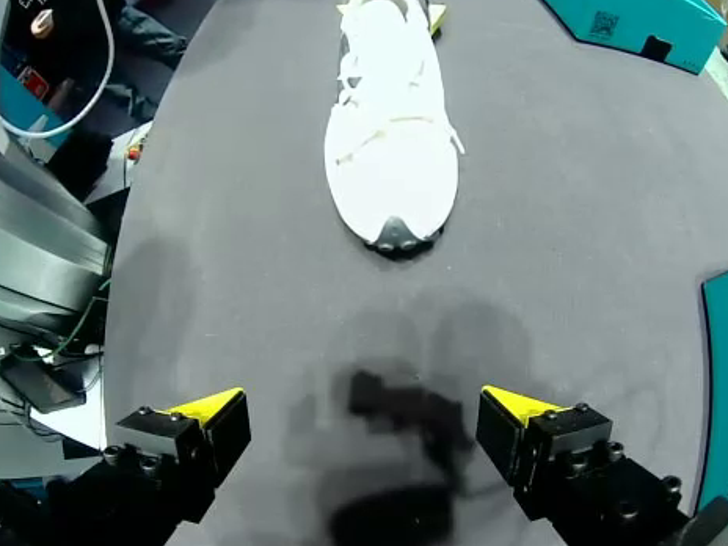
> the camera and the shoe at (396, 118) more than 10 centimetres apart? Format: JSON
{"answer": true}
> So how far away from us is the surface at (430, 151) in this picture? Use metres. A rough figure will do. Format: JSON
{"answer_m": 0.21}
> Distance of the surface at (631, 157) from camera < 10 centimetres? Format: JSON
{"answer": false}
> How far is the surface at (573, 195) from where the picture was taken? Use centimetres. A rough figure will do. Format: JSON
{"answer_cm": 25}
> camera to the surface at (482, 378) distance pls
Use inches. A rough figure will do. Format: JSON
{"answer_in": 9}
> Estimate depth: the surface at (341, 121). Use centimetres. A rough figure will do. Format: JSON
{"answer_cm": 23}
